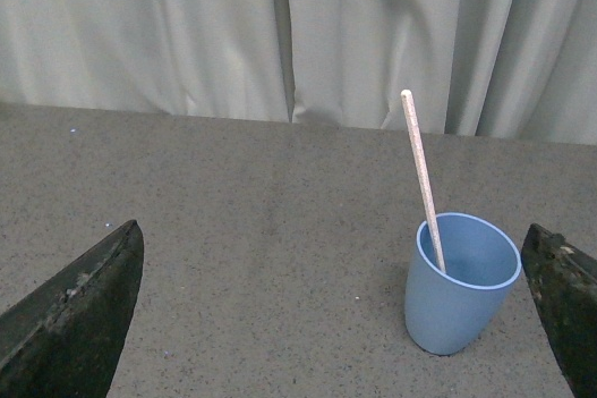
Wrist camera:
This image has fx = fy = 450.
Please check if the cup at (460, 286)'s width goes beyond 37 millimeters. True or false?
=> True.
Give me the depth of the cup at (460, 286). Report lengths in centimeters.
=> 31.4 centimeters.
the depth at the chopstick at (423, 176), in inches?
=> 13.0 inches.
